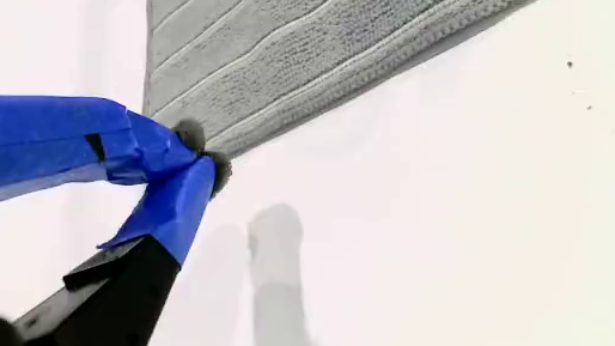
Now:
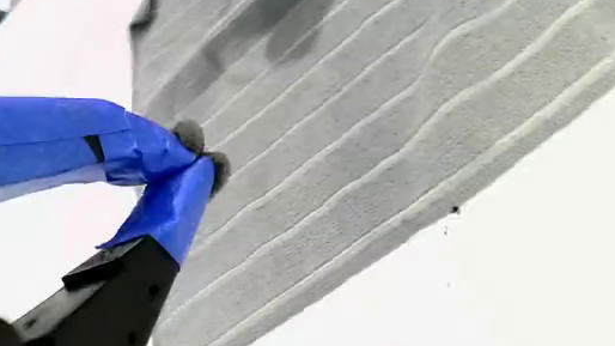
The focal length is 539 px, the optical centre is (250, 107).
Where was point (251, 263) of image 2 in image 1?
[251, 49]
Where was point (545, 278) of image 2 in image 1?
out of view
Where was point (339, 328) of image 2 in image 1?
[354, 134]
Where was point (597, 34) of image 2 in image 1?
out of view
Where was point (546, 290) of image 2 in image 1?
out of view
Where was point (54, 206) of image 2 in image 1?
[62, 0]
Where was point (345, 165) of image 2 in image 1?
out of view
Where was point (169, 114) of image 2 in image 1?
out of view
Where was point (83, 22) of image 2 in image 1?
out of view
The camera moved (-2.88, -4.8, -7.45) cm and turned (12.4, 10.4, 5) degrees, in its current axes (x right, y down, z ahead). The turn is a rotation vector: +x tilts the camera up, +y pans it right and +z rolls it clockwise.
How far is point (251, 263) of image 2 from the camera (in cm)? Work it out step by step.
Same point in image 1: (251, 49)
Lens distortion: small
With the camera's turn undone = (251, 49) rotated by (-12.4, -10.4, -5) degrees = (152, 171)
Disparity in x = 152 - 251 = -99 px
Pixels from centre = 152 - 250 = -98 px
Depth = (focal length × move right - pixels from centre × move ahead) / disparity = (539 × (-2.88) - (-98) × (-7.45)) / (-99) = (-1552.32 - 730.1) / (-99) = -2282.42 / (-99) = 23.1 cm
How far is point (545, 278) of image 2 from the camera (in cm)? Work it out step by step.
Same point in image 1: out of view, so can't triangulate
Estimated depth ≈ 16.1 cm
